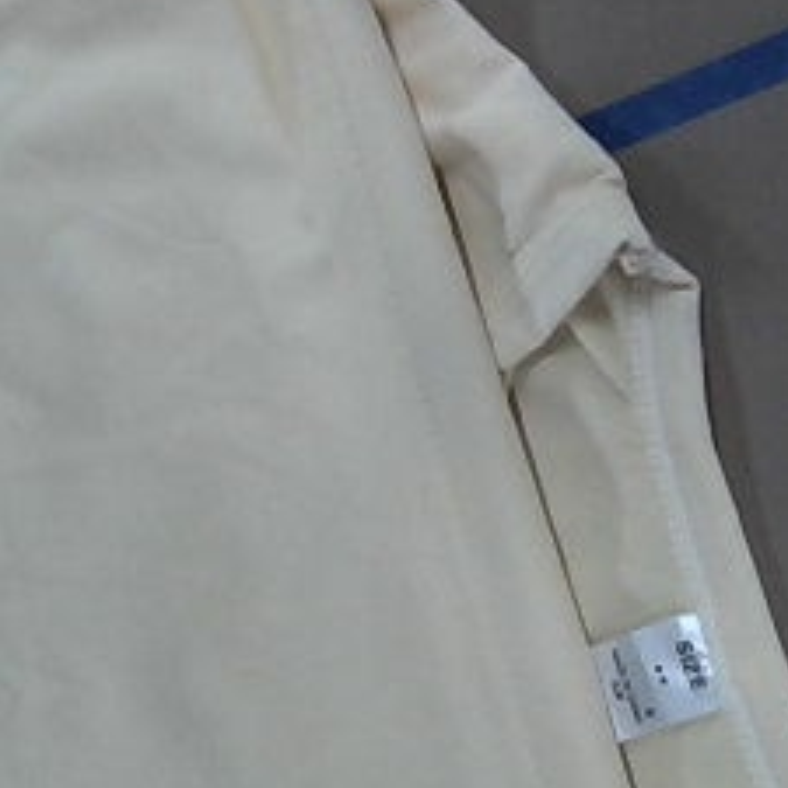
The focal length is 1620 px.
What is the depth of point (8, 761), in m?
0.406
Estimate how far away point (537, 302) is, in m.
0.337
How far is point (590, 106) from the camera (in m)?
0.340
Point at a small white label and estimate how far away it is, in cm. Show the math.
Position in the image: (656, 674)
Endpoints: (606, 693), (709, 659)
Apparent span = √((709 - 606)² + (693 - 659)²) = 108 px
Physical span ≈ 2.3 cm
Distance = focal length · physical span / apparent span = 1620 · 2.3 / 108 = 34.5 cm
